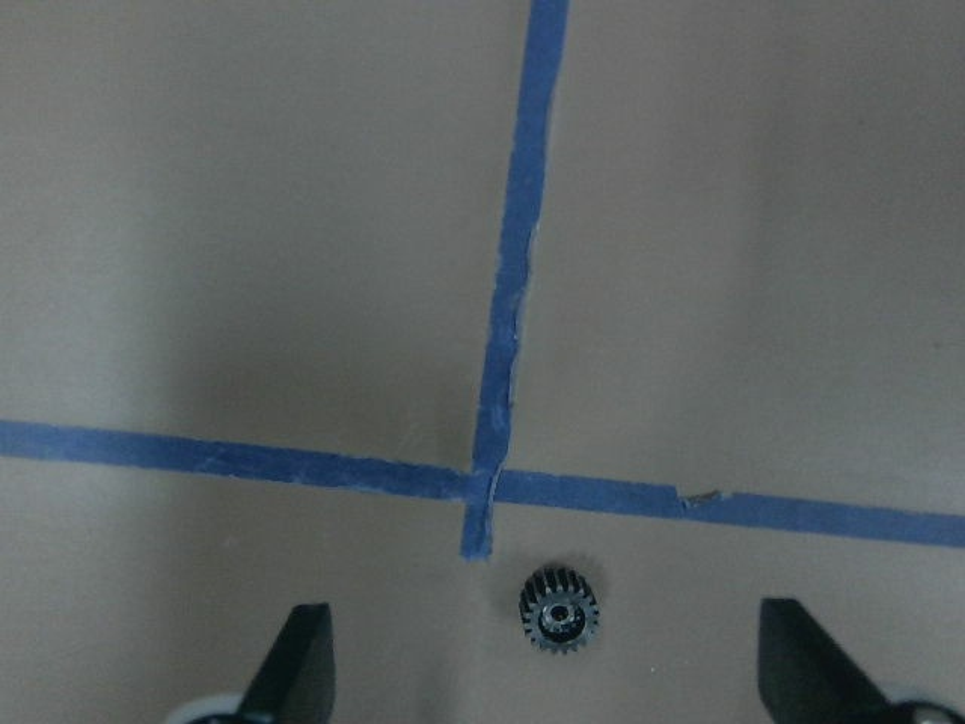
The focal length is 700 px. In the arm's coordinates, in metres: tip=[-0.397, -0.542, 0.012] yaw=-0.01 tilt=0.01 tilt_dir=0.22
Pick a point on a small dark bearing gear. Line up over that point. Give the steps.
Small dark bearing gear: pixel (558, 602)
Where the gripper would land: (528, 544)
Offset right in the picture ≈ 0.008 m
Offset up in the picture ≈ -0.015 m
Picture right, in the arm's axes = (cos(yaw), sin(yaw)) = (cos(-0.01), sin(-0.01)) = (1.000, -0.010)
Picture up, in the arm's axes = (-sin(yaw), cos(yaw)) = (0.010, 1.000)
Move = offset right × picture right + offset up × picture up = 0.008 × (1.000, -0.010) + (-0.015) × (0.010, 1.000) = (0.008, -0.015) m
New position = tip + move = (-0.397, -0.542) + (0.008, -0.015) = (-0.389, -0.557) m
Length of the move = √(0.008² + (-0.015)²) = 0.017 m
Already lined up (within 0.02 m)? 0.017 < 0.02, so yes
